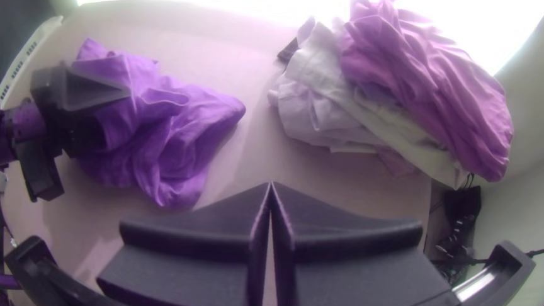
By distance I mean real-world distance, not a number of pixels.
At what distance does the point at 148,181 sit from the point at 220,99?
0.472ft

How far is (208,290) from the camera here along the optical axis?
0.032m

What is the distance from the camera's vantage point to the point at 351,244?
0.125ft

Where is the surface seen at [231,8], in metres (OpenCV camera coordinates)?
(-0.097, -0.335, 0.417)

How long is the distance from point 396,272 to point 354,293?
0.42 inches

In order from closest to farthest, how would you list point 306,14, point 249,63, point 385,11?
point 385,11 < point 249,63 < point 306,14

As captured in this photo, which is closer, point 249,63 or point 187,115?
point 187,115

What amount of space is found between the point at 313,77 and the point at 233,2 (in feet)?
1.175

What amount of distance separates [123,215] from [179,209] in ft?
0.314

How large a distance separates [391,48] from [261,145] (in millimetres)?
213

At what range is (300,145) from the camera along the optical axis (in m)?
0.312

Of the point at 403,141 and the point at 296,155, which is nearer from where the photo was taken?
the point at 403,141

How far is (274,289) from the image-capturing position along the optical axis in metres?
0.238

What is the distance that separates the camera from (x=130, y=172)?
0.242 meters

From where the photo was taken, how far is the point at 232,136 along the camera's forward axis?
31.0cm

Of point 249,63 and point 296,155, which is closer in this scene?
point 296,155

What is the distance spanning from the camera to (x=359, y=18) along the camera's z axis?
0.197 meters

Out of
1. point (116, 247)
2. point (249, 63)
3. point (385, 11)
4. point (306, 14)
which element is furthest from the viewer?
point (306, 14)

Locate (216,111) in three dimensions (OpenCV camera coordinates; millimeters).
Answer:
(-71, -51, 265)

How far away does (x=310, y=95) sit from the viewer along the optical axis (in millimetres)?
263

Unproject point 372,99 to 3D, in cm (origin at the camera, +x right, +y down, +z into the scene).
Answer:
(11.4, -5.9, 22.2)

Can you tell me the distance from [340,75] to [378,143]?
0.104m

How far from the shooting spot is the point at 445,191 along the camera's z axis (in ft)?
3.898
